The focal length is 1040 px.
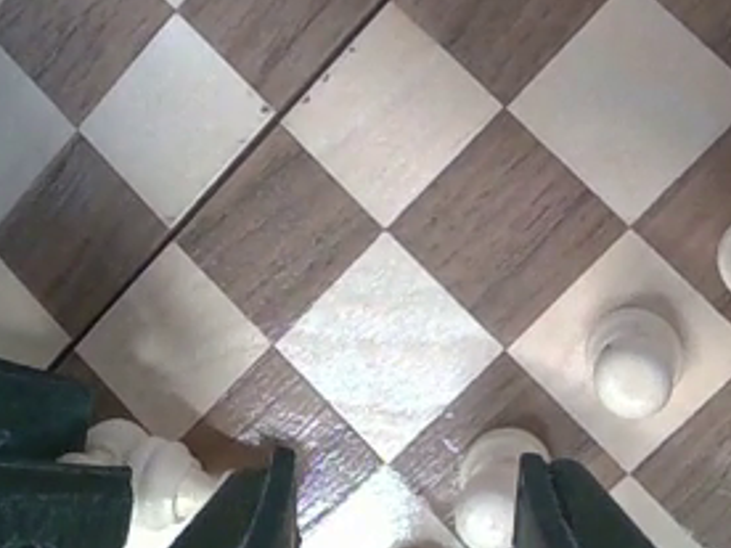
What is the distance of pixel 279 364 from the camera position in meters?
0.195

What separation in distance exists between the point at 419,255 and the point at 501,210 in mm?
17

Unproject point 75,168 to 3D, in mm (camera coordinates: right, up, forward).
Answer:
(-56, 21, 201)

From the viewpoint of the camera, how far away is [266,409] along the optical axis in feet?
0.646

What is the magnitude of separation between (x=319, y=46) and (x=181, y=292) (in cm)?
5.3

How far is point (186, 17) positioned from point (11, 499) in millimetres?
90

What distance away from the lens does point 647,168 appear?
174mm

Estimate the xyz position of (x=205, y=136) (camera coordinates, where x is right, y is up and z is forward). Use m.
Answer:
(-0.030, 0.026, 0.193)

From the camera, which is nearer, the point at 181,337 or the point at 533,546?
the point at 533,546

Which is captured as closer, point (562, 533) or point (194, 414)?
point (562, 533)

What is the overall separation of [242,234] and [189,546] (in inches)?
4.79

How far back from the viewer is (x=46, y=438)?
18.7 cm

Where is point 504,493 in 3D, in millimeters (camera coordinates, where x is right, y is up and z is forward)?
(21, -33, 162)

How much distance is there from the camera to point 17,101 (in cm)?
20.3

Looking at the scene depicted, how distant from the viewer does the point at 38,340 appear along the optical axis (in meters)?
0.208

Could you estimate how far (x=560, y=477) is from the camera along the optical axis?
8.6 centimetres

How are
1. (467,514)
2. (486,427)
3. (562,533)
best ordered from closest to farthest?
(562,533)
(467,514)
(486,427)

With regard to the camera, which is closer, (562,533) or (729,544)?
(562,533)

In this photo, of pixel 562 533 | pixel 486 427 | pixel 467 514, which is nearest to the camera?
pixel 562 533

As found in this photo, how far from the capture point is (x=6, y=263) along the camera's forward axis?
0.208 m

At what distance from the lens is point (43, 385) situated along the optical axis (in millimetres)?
181

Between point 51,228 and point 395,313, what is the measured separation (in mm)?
71

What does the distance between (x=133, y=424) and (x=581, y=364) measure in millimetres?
86
